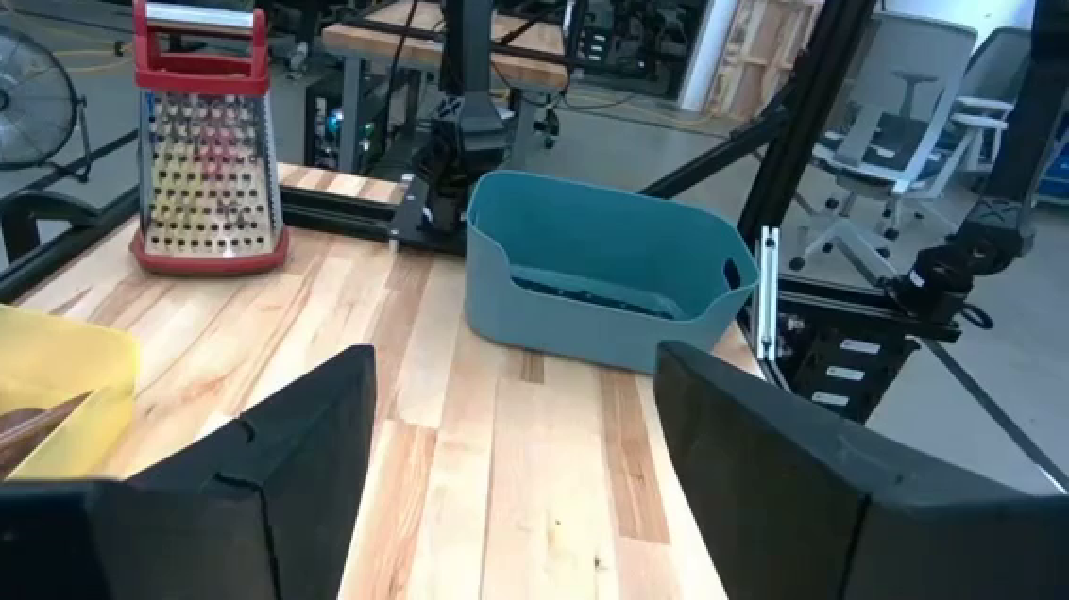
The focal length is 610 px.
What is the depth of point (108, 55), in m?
4.01
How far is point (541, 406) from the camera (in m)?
0.54
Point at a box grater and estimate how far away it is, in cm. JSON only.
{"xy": [210, 233], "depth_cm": 61.7}
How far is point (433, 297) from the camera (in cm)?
67.2
